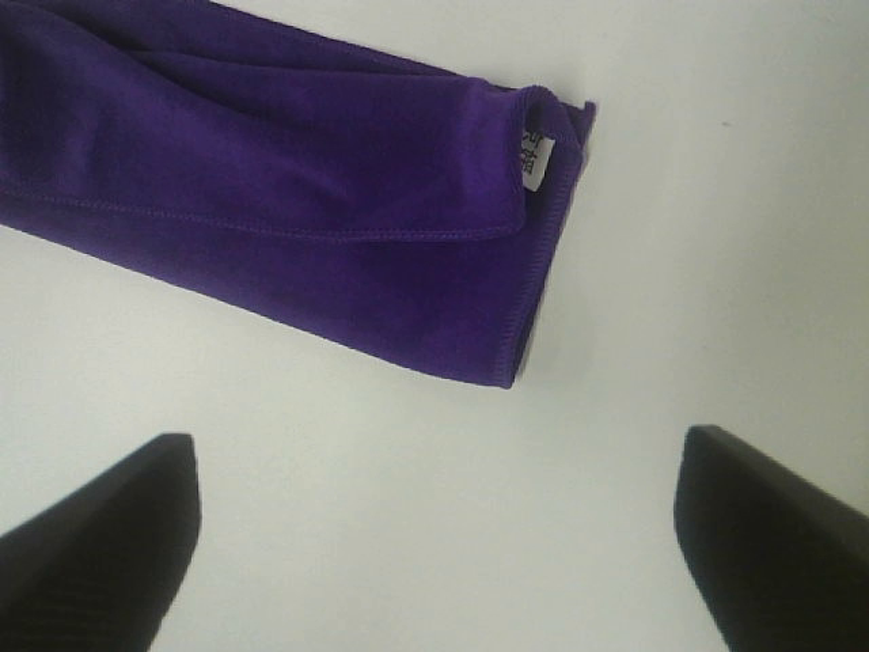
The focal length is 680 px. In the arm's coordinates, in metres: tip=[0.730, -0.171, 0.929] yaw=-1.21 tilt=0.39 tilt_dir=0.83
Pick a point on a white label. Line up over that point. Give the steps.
White label: pixel (532, 155)
Going straight down, the gripper lands at: (499, 369)
Gap right in the picture ≈ 0.014 m
Gap up in the picture ≈ 0.091 m
Picture right, in the arm's axes = (cos(yaw), sin(yaw)) = (cos(-1.21), sin(-1.21)) = (0.353, -0.936)
Picture up, in the arm's axes = (-sin(yaw), cos(yaw)) = (0.936, 0.353)
Move = gap right * picture right + gap up * picture up = 0.014 * (0.353, -0.936) + 0.091 * (0.936, 0.353) = (0.090, 0.019) m
Goal = tip + move = (0.730, -0.171) + (0.090, 0.019) = (0.820, -0.152) m
Distance to move = sqrt(0.090^2 + 0.019^2) = 0.092 m
Lined up before moving (within 0.02 m)? 0.092 >= 0.02, so no
